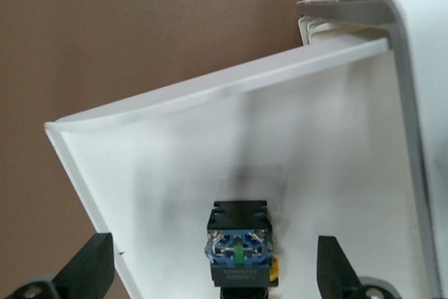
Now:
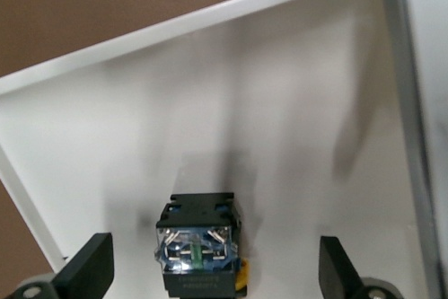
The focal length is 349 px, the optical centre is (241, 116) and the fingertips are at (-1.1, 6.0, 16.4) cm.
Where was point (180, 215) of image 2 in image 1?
[224, 219]
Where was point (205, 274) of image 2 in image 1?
[245, 267]
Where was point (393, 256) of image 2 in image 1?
[399, 254]
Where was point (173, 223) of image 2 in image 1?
[220, 226]
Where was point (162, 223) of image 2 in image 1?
[210, 225]
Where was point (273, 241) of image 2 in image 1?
[298, 241]
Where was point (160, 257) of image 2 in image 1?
[209, 253]
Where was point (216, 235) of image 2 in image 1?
[255, 236]
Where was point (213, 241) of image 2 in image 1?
[252, 240]
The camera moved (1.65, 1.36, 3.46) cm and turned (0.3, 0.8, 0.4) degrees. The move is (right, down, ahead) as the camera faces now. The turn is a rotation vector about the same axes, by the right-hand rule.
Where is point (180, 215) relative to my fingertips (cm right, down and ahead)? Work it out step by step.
Match in image 1: (224, 219)
Lens distortion: small
Corrected for the turn = (224, 219) rotated by (-0.3, -0.8, -0.4) degrees = (220, 221)
Disparity in x = 220 − 180 = 40 px
Pixels from centre = 220 − 241 = -21 px
Depth = (focal length × move right − pixels from centre × move ahead) ÷ disparity = (349 × 1.65 − (-21) × 3.46) ÷ 40 = (575.85 − (-72.66)) ÷ 40 = 648.51 ÷ 40 = 16.2 cm
Right of the camera = (x − centre x) × depth ÷ focal length = (180 − 241) × 16.2 ÷ 349 = -2.8 cm
Down from the camera = (y − centre y) × depth ÷ focal length = (215 − 116) × 16.2 ÷ 349 = 4.6 cm
Offset = (right, down, depth) − fingertips = (-2.8, 4.6, 16.2) − (-1.1, 6.0, 16.4) = (-1.7, -1.4, -0.2) cm
If I closed now, would that point be between the fingertips? maybe
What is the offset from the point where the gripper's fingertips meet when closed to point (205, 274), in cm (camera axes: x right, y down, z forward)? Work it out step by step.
Match in image 1: (245, 267)
Lens distortion: small
Corrected for the turn = (245, 267) rotated by (-0.3, -0.8, -0.4) degrees = (241, 269)
Disparity in x = 241 − 205 = 36 px
Pixels from centre = 241 − 241 = 0 px
Depth = (focal length × move right − pixels from centre × move ahead) ÷ disparity = (349 × 1.65 − 0 × 3.46) ÷ 36 = (575.85 − 0) ÷ 36 = 575.85 ÷ 36 = 16.0 cm
Right of the camera = (x − centre x) × depth ÷ focal length = (205 − 241) × 16.0 ÷ 349 = -1.7 cm
Down from the camera = (y − centre y) × depth ÷ focal length = (274 − 116) × 16.0 ÷ 349 = 7.2 cm
Offset = (right, down, depth) − fingertips = (-1.7, 7.2, 16.0) − (-1.1, 6.0, 16.4) = (-0.6, 1.2, -0.4) cm
If I closed now, would that point be between the fingertips? maybe
